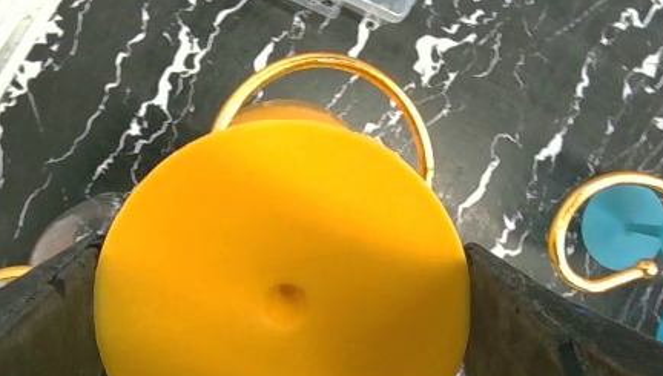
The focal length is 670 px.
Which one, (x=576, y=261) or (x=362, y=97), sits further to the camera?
(x=576, y=261)

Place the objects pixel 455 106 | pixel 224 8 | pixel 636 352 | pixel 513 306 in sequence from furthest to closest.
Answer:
1. pixel 455 106
2. pixel 224 8
3. pixel 513 306
4. pixel 636 352

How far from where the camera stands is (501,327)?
0.389 ft

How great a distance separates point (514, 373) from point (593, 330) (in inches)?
0.84

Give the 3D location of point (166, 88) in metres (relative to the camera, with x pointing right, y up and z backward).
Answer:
(-0.123, 0.074, -0.488)

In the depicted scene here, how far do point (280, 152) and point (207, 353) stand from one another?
42 mm

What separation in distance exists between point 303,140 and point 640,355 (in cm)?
6.7

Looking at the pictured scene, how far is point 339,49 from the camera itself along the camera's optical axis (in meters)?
0.510

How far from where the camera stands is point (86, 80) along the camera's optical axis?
0.477 metres

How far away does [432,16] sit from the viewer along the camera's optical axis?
20.51 inches

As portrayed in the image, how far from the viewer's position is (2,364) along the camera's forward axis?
8.8cm

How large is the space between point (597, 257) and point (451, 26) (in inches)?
8.71

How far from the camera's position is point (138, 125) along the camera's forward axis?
485 millimetres

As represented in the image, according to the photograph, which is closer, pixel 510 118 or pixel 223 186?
pixel 223 186

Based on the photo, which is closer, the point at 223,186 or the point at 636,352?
the point at 636,352

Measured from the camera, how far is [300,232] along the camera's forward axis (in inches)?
5.00

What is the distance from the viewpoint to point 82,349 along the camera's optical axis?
0.402 ft

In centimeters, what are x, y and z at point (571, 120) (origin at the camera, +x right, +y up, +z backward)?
(19.3, 5.5, -54.6)

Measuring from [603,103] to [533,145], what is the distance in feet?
0.228

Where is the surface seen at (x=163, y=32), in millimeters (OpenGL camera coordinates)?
(-125, 115, -485)

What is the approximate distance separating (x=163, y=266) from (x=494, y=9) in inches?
18.19

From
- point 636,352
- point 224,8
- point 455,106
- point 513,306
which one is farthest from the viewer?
point 455,106

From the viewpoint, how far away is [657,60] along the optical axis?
55.7 centimetres
